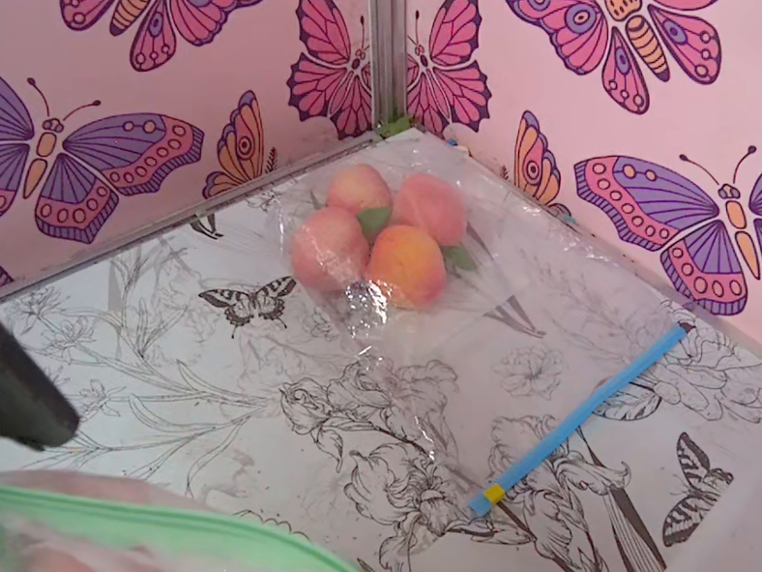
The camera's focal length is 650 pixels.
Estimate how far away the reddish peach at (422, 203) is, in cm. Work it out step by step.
Physical size ≈ 6.9 cm
Opposite edges: (398, 192), (466, 224)
Size in pixels = √((466 − 398)² + (224 − 192)²) = 75 px
Distance from the camera = focal length × physical size / size in pixels = 650 × 6.9 / 75 = 59.8 cm
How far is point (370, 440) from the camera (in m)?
0.501
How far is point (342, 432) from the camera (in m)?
0.505
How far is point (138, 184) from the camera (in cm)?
70.2
